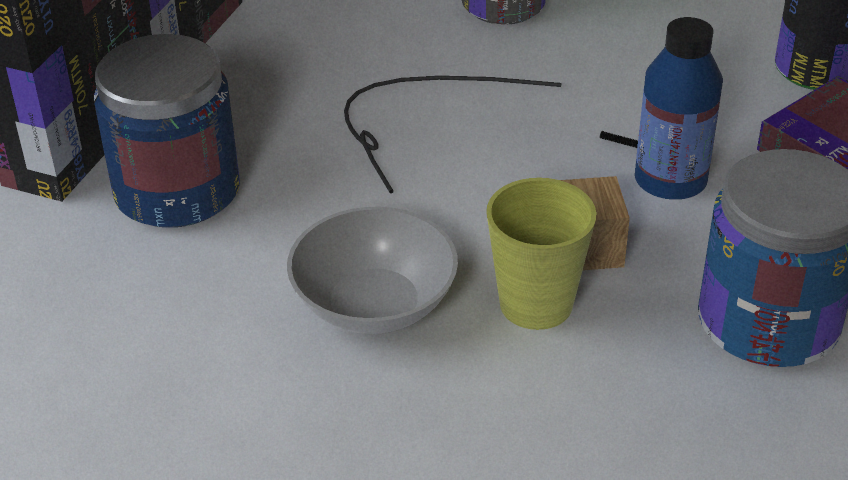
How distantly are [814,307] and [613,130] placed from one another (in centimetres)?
26.6

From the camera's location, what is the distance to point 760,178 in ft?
2.770

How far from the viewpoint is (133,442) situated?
2.750ft

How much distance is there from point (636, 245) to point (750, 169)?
0.432 feet

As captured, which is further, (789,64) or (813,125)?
(789,64)

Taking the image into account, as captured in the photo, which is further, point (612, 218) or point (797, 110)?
point (797, 110)

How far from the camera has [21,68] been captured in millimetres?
933

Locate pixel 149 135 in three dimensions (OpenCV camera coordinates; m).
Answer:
(-0.176, -0.067, 0.923)

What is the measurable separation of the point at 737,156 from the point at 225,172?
366mm

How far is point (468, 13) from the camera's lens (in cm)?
118.2

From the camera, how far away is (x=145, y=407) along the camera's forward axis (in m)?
0.859

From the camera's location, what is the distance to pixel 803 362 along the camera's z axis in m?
0.869

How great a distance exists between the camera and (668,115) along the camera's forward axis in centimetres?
95.4

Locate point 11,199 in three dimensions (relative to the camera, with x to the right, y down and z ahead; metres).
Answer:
(-0.289, -0.028, 1.007)

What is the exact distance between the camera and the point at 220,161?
963 millimetres

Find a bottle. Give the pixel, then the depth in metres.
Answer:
[679, 113], 0.951 metres

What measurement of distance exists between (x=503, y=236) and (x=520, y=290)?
0.043m

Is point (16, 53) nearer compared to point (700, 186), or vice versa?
point (16, 53)
